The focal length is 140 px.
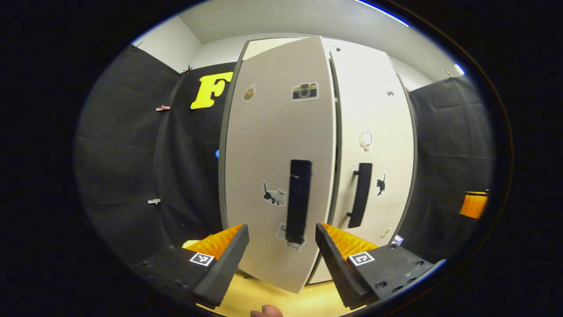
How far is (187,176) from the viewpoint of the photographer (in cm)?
71.2

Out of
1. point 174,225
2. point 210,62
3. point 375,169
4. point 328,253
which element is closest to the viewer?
point 328,253

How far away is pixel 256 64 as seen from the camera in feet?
1.006

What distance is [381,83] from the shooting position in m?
0.231

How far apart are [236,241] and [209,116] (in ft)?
2.755

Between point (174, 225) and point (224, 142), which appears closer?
point (224, 142)

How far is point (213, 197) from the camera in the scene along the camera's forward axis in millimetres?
719

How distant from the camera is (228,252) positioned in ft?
0.261

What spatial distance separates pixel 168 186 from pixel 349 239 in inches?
39.27

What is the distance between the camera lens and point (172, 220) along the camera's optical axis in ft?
2.161

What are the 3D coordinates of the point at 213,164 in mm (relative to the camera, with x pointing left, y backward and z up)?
(386, -727, -32)

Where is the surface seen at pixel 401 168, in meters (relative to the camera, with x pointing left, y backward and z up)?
(-0.281, -0.241, -0.024)

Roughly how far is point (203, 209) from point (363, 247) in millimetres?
873

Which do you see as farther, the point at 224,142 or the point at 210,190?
the point at 210,190

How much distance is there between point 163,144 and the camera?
68.9 cm

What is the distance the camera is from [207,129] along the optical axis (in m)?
0.733

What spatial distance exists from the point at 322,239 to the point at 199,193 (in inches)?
31.97

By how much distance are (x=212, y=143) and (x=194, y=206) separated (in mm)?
459

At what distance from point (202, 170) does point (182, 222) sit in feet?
1.507

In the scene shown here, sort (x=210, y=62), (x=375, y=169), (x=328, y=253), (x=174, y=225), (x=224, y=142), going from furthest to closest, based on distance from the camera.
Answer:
(x=210, y=62) → (x=174, y=225) → (x=224, y=142) → (x=375, y=169) → (x=328, y=253)

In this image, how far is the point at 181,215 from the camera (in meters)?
0.687

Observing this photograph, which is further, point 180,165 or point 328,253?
point 180,165

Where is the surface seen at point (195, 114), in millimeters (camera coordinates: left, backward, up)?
(545, -733, 327)
